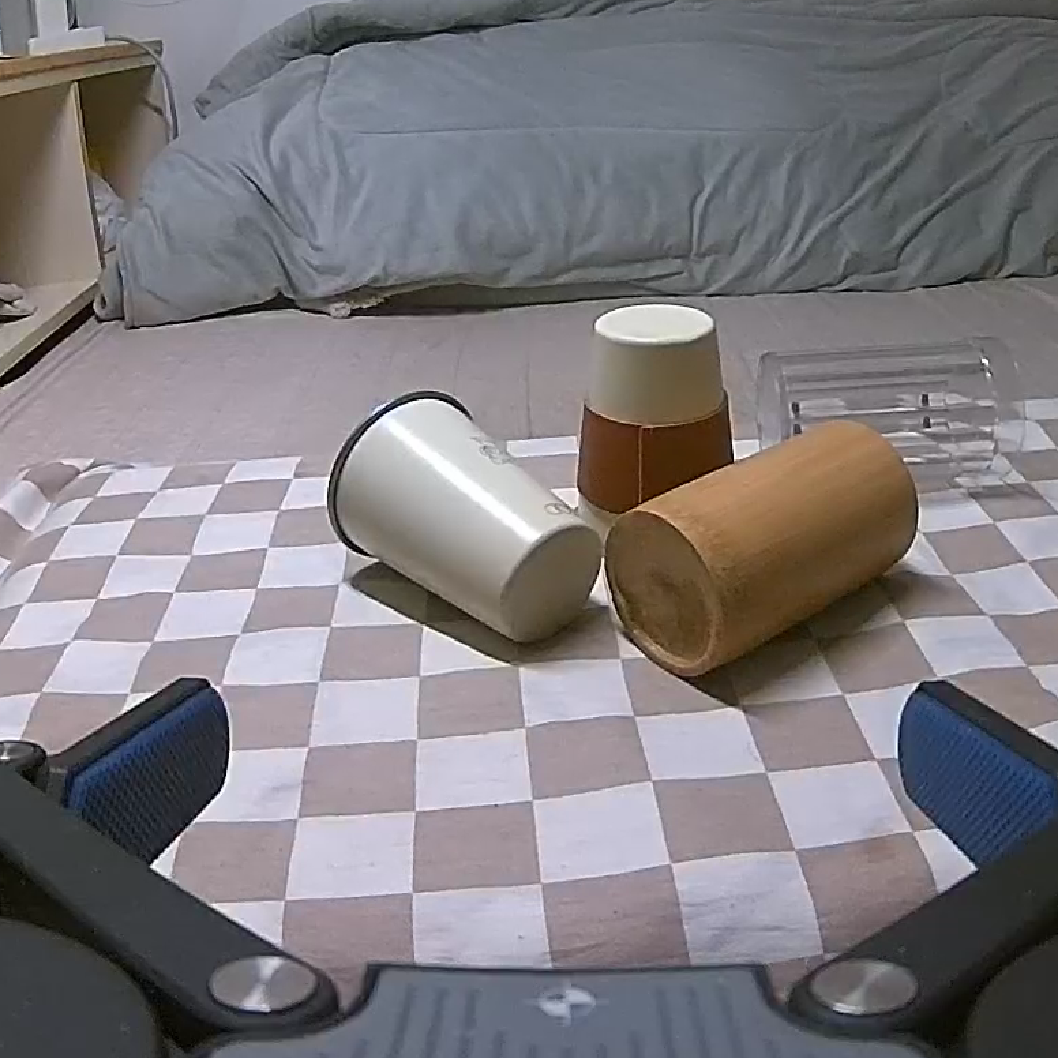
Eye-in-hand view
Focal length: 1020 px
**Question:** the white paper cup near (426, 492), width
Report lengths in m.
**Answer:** approx. 0.066 metres

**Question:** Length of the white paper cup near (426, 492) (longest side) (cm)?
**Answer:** approx. 12.5 centimetres

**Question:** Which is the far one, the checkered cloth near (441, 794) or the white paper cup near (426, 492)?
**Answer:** the white paper cup

